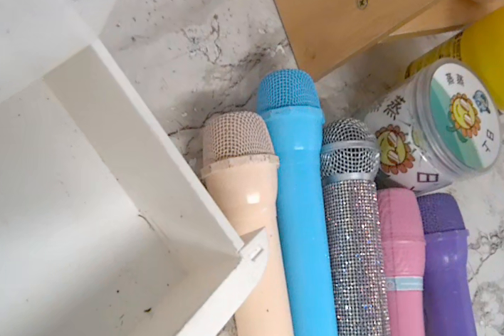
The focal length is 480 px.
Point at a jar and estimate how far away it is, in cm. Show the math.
Pixel: (441, 130)
Endpoints: (405, 80), (458, 180)
Apparent size = √((458 - 405)² + (180 - 80)²) = 113 px
Real size ≈ 7.4 cm
Depth = focal length · real size / apparent size = 480 · 7.4 / 113 = 31.4 cm
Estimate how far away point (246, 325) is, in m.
0.270
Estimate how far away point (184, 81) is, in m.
0.328
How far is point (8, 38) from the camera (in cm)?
14.6
